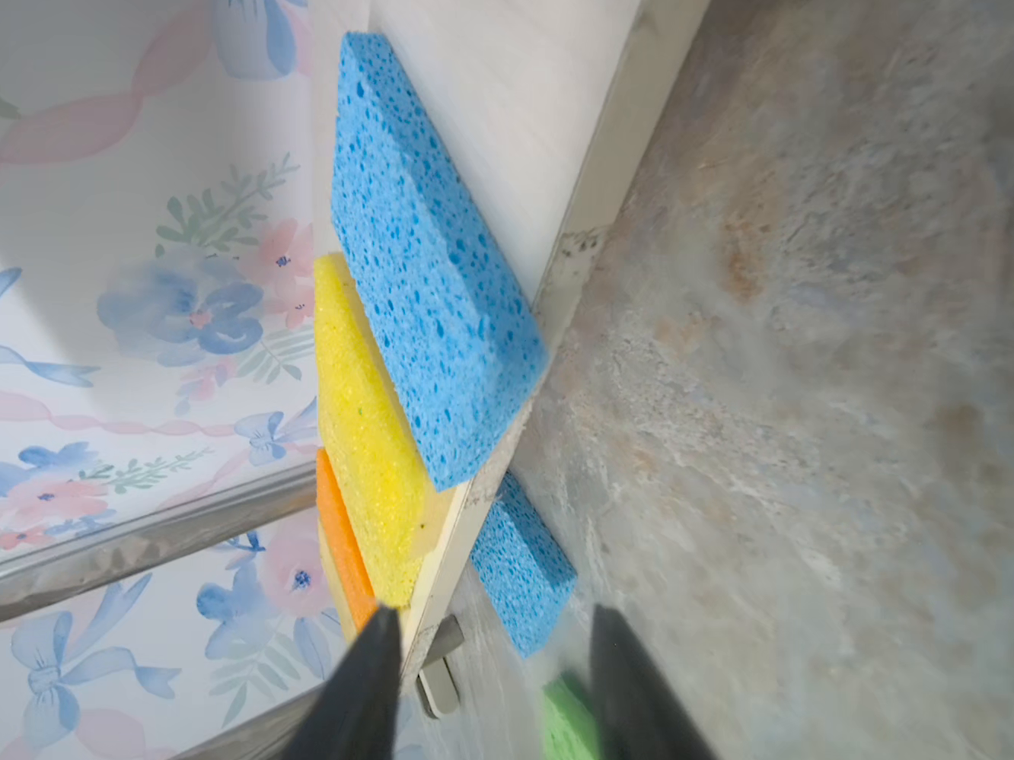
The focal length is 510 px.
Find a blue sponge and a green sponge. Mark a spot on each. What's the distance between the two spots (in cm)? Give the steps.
Blue sponge: at (449, 312), depth: about 13.1 cm
Green sponge: at (570, 733), depth: about 6.4 cm
Difference in the image plane: about 5.8 cm
Depth difference = 13.1 - 6.4 = 6.7 cm
Straight-line distance = sqrt(difference in the image plane^2 + depth difference^2) = sqrt(5.8^2 + 6.7^2) = 8.9 cm
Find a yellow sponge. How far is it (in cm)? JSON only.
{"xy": [388, 489], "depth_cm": 19.5}
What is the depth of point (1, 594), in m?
0.373
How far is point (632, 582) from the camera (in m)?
0.216
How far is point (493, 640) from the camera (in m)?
0.366
